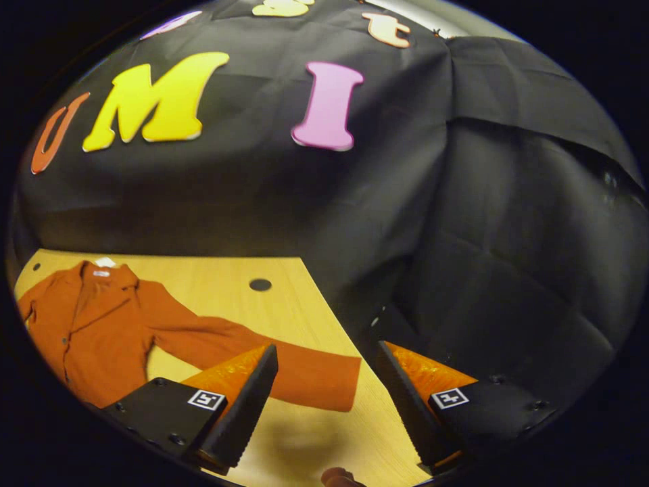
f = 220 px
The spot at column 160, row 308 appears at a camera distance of 31.2 cm.
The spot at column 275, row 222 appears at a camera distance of 61.7 cm.
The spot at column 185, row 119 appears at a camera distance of 36.6 cm.
